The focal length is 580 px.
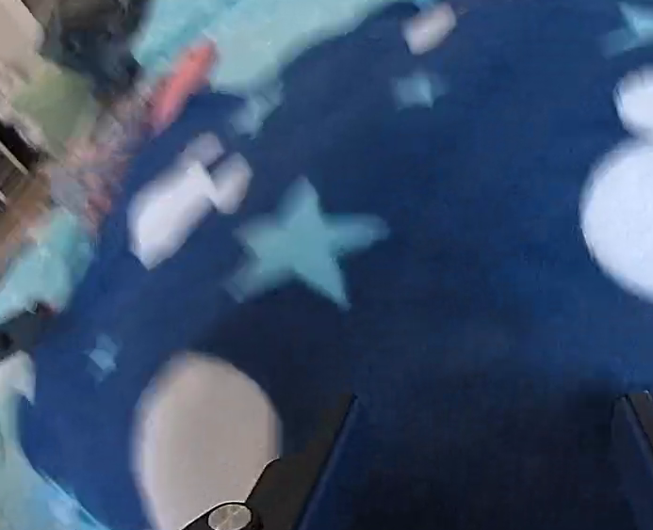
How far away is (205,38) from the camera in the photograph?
41.30 inches

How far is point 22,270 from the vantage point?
0.993 meters

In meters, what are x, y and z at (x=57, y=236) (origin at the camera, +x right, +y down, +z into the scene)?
(-0.484, -0.046, 0.953)

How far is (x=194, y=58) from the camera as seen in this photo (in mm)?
805

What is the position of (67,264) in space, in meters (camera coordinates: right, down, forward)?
(-0.406, -0.001, 0.839)

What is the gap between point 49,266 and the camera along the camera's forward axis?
896 mm

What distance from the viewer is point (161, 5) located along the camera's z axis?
4.067ft

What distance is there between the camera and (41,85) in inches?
51.57

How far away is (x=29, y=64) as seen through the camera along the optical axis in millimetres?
2845

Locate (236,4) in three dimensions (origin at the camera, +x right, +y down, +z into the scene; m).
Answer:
(-0.199, -0.490, 1.040)

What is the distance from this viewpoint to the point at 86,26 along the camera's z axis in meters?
1.255

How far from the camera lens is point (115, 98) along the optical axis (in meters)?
1.347
